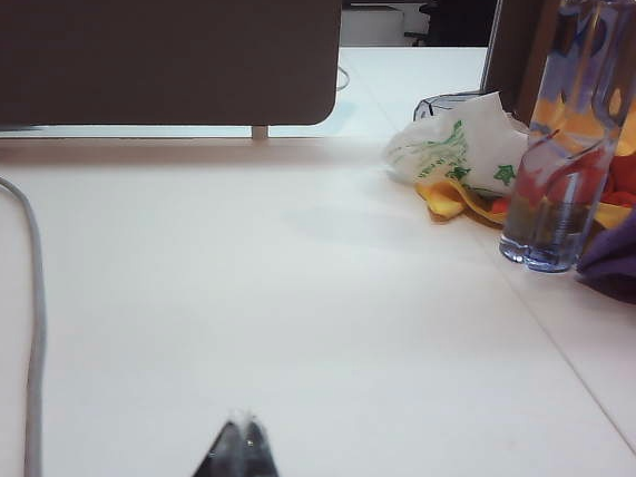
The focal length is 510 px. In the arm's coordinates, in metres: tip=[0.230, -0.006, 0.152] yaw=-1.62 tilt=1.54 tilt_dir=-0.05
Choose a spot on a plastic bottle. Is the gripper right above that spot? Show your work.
Plastic bottle: pixel (580, 114)
Spot straight below the gripper: below the image
Error right in the image: about 0.213 m
Error up in the image: about 0.270 m
Image right, in the arm's axes = (cos(yaw), sin(yaw)) = (cos(-1.62), sin(-1.62)) = (-0.049, -0.999)
Image up, in the arm's axes = (-sin(yaw), cos(yaw)) = (0.999, -0.049)
Move = error right * image right + error up * image up = 0.213 * (-0.049, -0.999) + 0.270 * (0.999, -0.049) = (0.259, -0.226) m
Goal = tip + move = (0.230, -0.006) + (0.259, -0.226) = (0.489, -0.232) m
Distance to move = sqrt(0.259^2 + (-0.226)^2) = 0.344 m
Lined up (within 0.02 m)? 0.344 >= 0.02, so no
